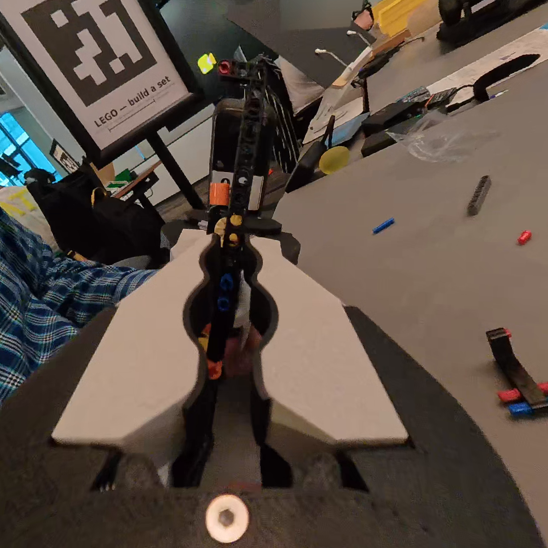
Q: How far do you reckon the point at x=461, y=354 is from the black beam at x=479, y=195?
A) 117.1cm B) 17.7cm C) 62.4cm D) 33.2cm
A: B)
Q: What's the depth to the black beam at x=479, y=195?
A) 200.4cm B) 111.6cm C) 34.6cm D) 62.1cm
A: C)
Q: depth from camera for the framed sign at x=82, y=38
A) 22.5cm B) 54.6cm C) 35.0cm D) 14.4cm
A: B)
